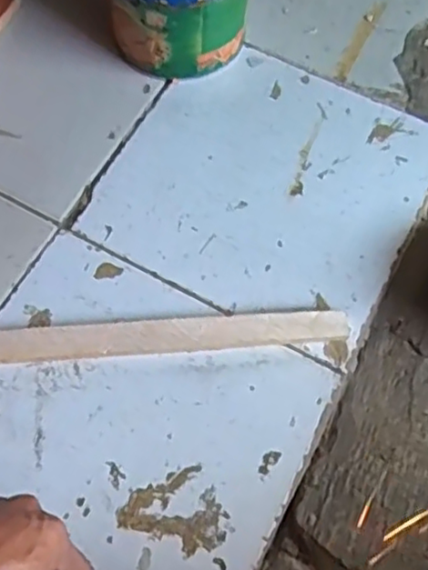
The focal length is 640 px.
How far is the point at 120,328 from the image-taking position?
55.5 cm

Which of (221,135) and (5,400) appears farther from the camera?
(221,135)

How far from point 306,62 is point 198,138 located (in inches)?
6.36

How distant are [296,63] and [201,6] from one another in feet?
0.47

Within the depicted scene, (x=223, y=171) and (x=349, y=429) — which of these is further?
(x=223, y=171)

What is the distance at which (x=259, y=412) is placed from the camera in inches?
21.49

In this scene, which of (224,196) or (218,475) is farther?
(224,196)

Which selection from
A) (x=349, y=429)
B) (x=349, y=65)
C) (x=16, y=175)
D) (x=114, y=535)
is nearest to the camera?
(x=114, y=535)

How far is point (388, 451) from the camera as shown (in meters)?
0.55

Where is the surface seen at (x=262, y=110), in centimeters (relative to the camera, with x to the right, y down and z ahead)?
(5.2, -18.6, 67.8)

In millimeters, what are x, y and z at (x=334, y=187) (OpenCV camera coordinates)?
(119, -97, 638)

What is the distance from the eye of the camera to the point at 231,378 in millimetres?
555

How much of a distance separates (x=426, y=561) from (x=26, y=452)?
1.058 ft

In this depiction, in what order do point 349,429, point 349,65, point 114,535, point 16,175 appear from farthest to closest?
point 349,65, point 16,175, point 349,429, point 114,535

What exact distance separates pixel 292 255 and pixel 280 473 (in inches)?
7.75

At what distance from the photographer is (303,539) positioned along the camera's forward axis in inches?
20.64

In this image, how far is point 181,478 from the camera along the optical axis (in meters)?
0.52

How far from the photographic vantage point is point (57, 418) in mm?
534

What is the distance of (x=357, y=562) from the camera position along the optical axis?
0.51 metres

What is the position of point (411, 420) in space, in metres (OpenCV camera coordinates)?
(0.167, 0.114, 0.562)

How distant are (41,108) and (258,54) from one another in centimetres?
24.6

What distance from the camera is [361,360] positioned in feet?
1.93

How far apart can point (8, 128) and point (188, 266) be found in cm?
23.9
